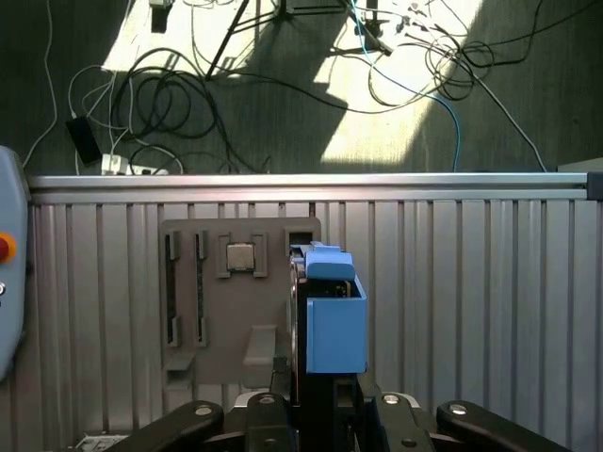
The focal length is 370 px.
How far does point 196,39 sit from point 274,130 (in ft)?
1.393

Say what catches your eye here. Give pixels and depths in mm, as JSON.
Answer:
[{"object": "grey fixture plate", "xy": [218, 321], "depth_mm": 489}, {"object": "ribbed table", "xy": [471, 312], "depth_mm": 508}, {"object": "disk", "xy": [332, 321], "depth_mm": 117}]

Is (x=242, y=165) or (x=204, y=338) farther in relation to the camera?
(x=242, y=165)

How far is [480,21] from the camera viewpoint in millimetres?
1335

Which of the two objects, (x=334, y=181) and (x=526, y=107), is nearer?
(x=334, y=181)

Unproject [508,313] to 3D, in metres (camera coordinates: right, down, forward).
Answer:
(0.286, 0.113, 0.511)

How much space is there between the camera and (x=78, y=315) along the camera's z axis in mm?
488

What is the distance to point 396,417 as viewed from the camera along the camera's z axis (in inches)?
4.04

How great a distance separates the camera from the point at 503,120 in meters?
1.357

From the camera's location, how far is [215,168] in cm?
132.2

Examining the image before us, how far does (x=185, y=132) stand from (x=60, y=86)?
18.45 inches

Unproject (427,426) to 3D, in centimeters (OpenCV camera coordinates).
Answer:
(3.7, 5.7, 10.8)

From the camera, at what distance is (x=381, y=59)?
1333 mm

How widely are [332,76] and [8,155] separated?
1099 mm

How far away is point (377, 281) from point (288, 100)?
99.3 centimetres

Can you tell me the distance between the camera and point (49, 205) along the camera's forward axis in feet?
1.582

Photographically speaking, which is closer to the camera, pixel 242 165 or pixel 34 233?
pixel 34 233

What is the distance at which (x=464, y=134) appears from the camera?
1.354 m
